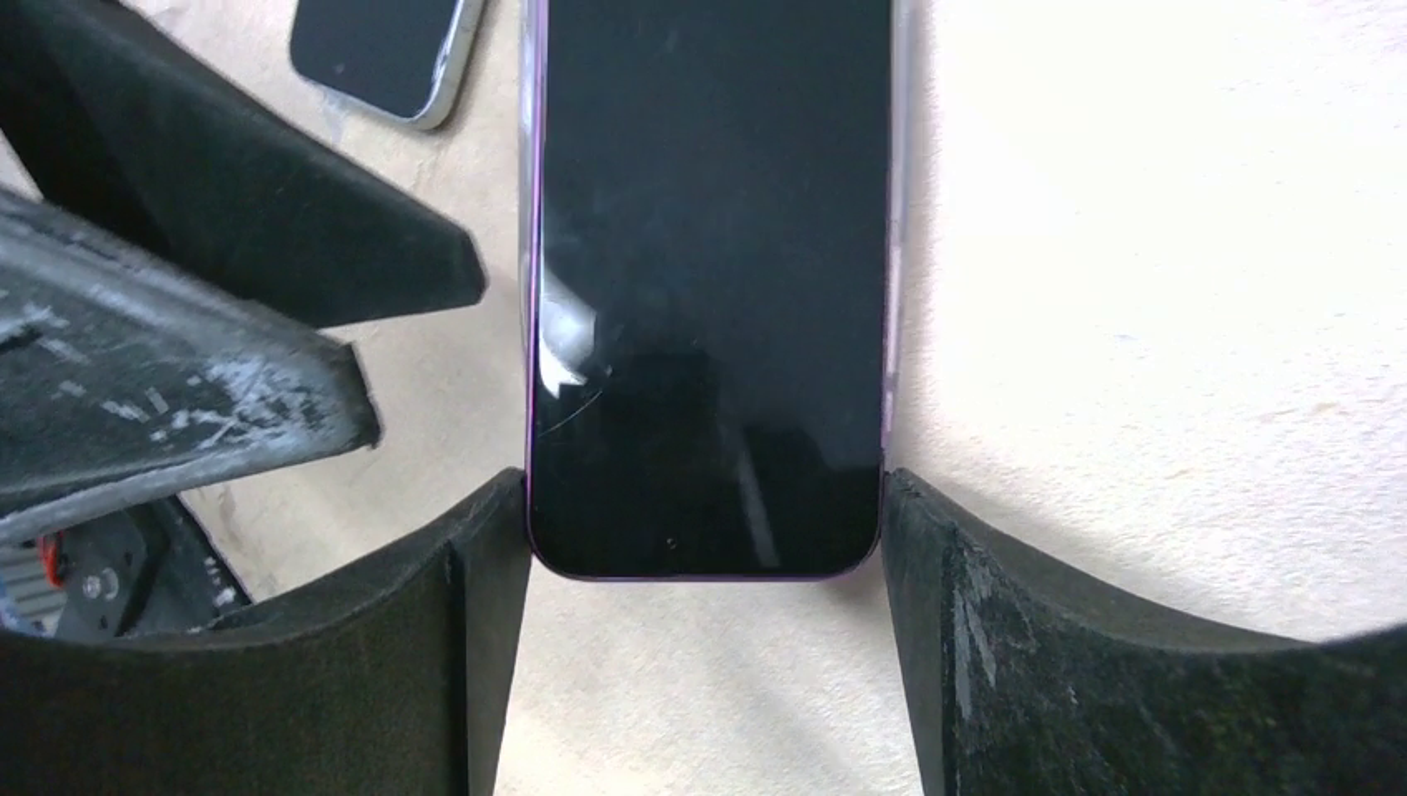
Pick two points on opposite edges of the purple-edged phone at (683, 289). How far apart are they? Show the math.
Physical span ≈ 7.2 cm
Edges: (526, 289), (891, 289)
Apparent span = 891 - 526 = 365 px
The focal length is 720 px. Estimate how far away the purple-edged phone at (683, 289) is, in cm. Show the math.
Distance = focal length * physical span / apparent span = 720 * 7.2 / 365 = 14.2 cm
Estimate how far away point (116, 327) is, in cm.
7.8
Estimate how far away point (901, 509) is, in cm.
13.0
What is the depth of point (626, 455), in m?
0.140
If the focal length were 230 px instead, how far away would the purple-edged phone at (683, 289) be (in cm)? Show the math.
Distance = focal length * physical span / apparent span = 230 * 7.2 / 365 = 4.5 cm
